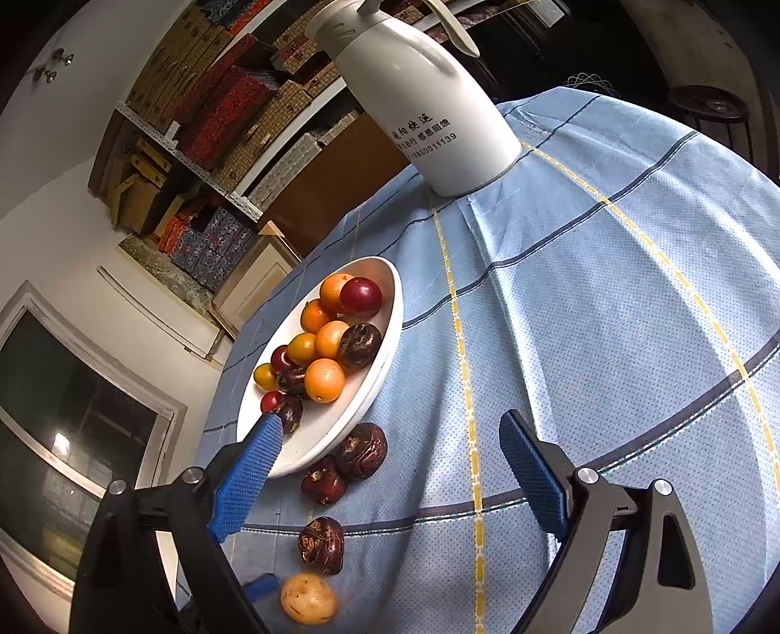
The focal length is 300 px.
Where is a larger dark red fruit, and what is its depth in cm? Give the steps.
Position in the image: (361, 296)
Edges: (341, 291), (381, 303)
Size in the image = √((381 − 341)² + (303 − 291)²) = 42 px
Real size ≈ 4.0 cm
Depth = focal length × real size ÷ size in the image = 300 × 4.0 ÷ 42 = 28.6 cm
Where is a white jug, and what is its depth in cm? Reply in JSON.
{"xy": [407, 82], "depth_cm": 23.6}
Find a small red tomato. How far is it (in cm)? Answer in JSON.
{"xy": [272, 399], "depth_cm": 30.1}
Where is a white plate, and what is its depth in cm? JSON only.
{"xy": [312, 432], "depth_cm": 25.4}
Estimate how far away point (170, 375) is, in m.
1.16
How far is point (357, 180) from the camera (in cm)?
105.9
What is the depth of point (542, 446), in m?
0.08
